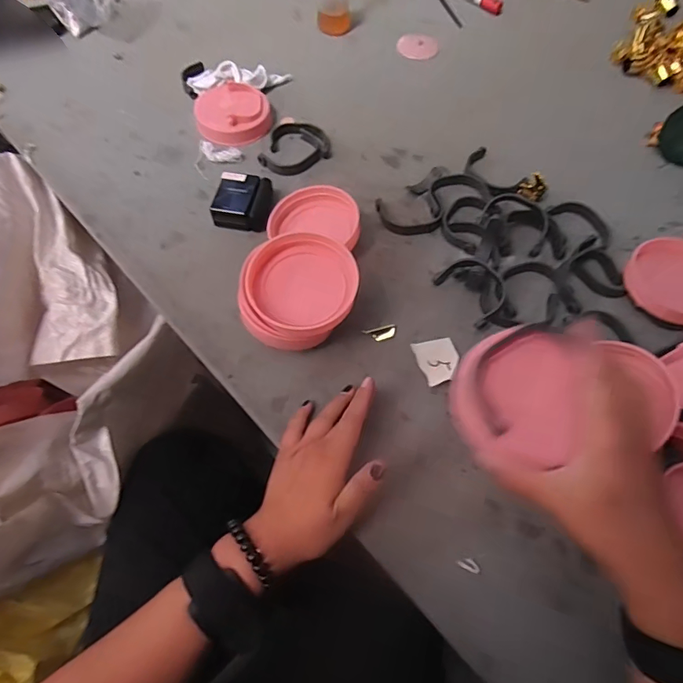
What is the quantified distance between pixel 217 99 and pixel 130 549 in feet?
1.819

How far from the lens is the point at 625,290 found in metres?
0.465

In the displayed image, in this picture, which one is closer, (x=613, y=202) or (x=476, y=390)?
(x=476, y=390)

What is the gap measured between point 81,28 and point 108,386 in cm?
53.4

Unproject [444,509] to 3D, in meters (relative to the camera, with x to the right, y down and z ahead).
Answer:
(0.085, 0.138, 0.365)

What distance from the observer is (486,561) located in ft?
1.138

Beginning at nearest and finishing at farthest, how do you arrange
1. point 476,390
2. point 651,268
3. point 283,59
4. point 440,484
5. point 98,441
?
point 476,390 < point 440,484 < point 651,268 < point 98,441 < point 283,59

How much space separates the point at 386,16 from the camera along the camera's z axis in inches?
27.43

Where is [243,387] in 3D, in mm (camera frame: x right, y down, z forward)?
(-91, 43, 413)

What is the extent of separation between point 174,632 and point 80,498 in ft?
1.033

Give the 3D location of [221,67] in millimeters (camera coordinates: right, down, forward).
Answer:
(-159, -363, 590)

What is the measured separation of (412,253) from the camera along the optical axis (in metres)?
0.493

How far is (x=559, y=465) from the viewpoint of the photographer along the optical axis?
27.0 centimetres

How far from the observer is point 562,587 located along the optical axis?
333mm

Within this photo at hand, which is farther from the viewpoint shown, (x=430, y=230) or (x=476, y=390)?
(x=430, y=230)

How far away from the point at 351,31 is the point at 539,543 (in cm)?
72.8

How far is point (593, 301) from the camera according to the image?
470 mm

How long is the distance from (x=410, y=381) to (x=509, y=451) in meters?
0.147

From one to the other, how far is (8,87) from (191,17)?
276mm

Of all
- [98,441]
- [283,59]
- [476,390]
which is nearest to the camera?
[476,390]

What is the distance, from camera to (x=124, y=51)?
24.82 inches

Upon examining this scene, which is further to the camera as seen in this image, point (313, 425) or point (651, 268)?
point (651, 268)

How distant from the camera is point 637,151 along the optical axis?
0.581m
